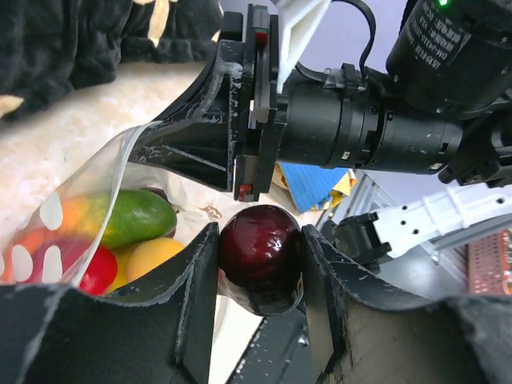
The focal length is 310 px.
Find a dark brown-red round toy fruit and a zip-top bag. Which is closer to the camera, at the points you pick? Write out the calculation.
Dark brown-red round toy fruit: at (261, 268), depth ~ 11.8 cm
Zip-top bag: at (76, 204), depth ~ 21.3 cm
Compare the depths: 11.8 < 21.3
Answer: dark brown-red round toy fruit
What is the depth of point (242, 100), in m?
0.154
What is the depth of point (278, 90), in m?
0.146
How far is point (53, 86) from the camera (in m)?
0.398
